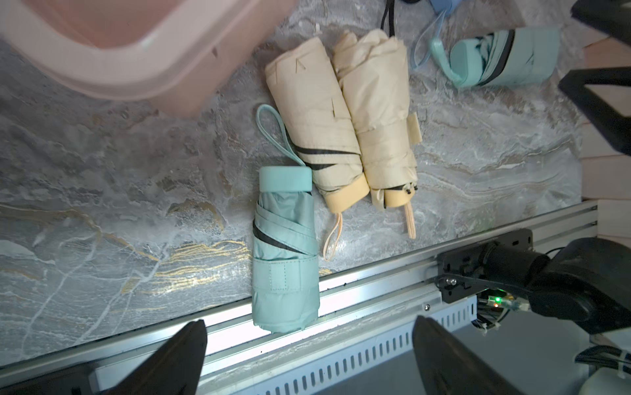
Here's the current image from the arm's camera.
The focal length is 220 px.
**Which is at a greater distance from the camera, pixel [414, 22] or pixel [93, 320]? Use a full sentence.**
In this photo, of pixel [414, 22] and pixel [93, 320], the more distant one is pixel [414, 22].

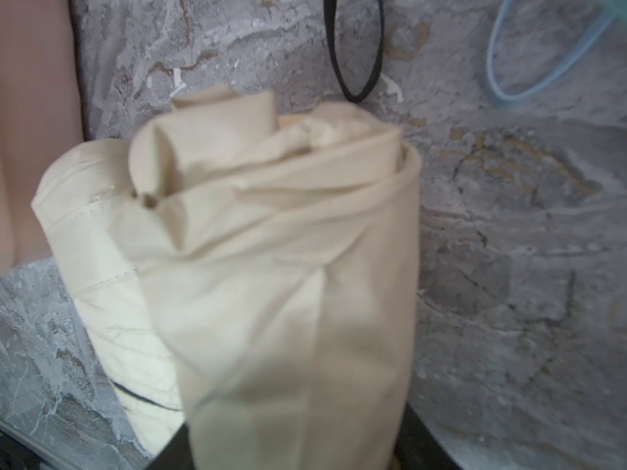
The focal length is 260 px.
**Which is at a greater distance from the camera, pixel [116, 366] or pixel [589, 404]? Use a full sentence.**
In this photo, of pixel [116, 366] and pixel [589, 404], the more distant one is pixel [116, 366].

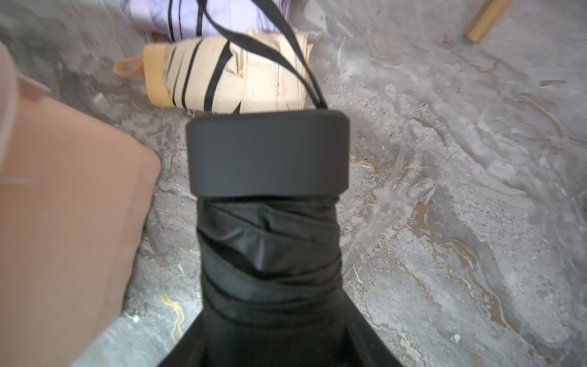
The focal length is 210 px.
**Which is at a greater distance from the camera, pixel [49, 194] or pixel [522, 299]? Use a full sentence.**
In this photo, of pixel [49, 194] and pixel [522, 299], the more distant one is pixel [522, 299].

